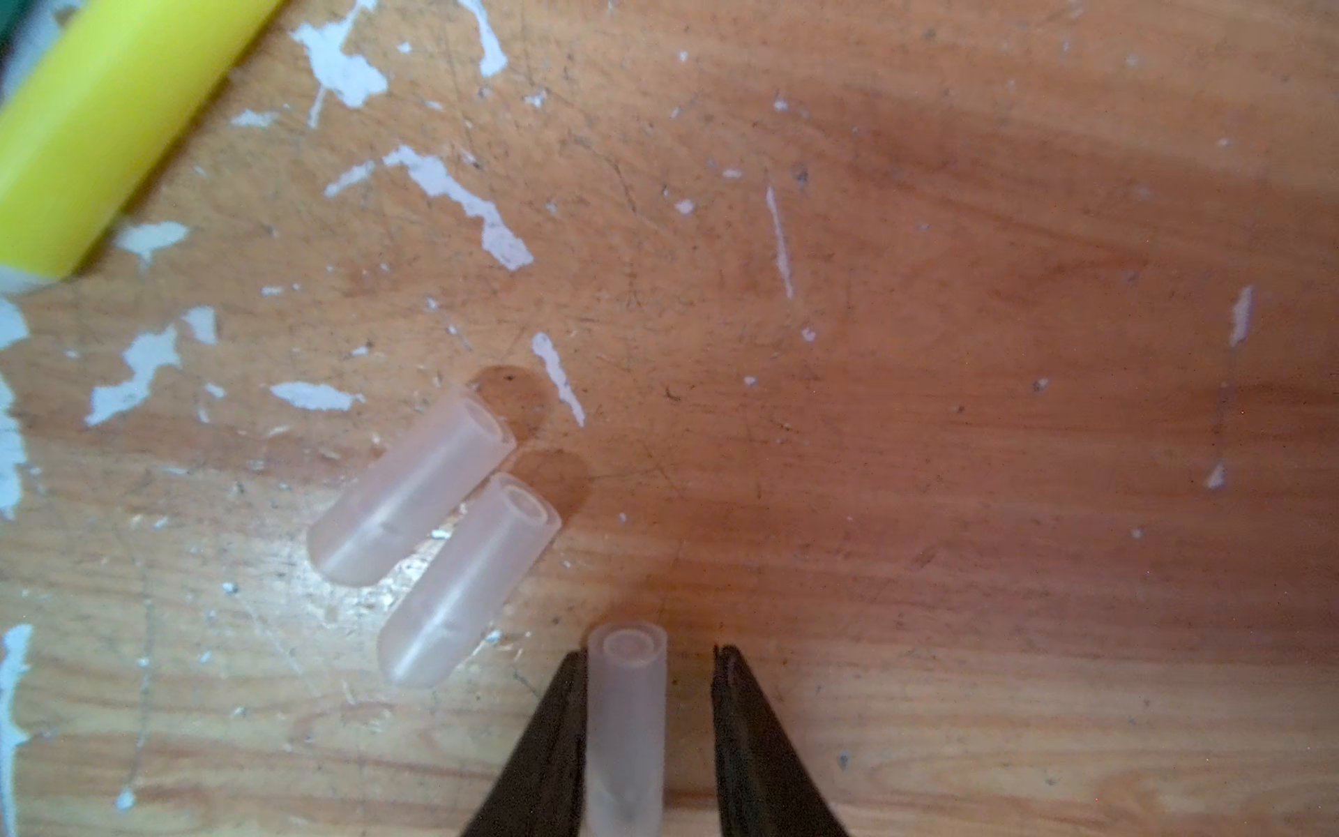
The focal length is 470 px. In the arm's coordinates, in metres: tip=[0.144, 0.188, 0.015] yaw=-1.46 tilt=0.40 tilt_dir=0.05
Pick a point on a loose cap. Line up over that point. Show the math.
Loose cap: pixel (626, 724)
Where the gripper would land: (648, 672)
Gap right in the image ~ -0.005 m
Gap up in the image ~ -0.006 m
Image right, in the arm's axes = (cos(yaw), sin(yaw)) = (cos(-1.46), sin(-1.46)) = (0.111, -0.994)
Image up, in the arm's axes = (-sin(yaw), cos(yaw)) = (0.994, 0.111)
Move = gap right * image right + gap up * image up = -0.005 * (0.111, -0.994) + (-0.006) * (0.994, 0.111) = (-0.007, 0.004) m
Goal = tip + move = (0.144, 0.188) + (-0.007, 0.004) = (0.137, 0.192) m
Distance to move = sqrt((-0.007)**2 + 0.004**2) = 0.008 m
Lined up already (within 0.02 m)? 0.008 < 0.02, so yes
